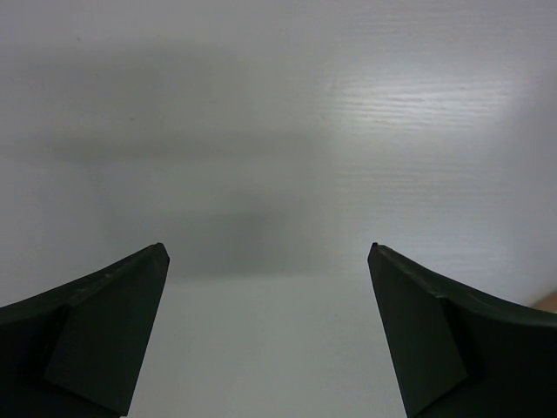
1. How far is the surface at 3,119 from where the picture was taken?
0.209 meters, roughly.
2. Give me the direct distance from the surface at 3,119 to the surface at 305,280.
Somewhere around 0.219 meters.
3. please estimate depth for the surface at 63,278
It's roughly 0.243 meters from the lens.
4. What is the range offset of the surface at 235,335 behind the surface at 218,148?
0.042 meters behind.
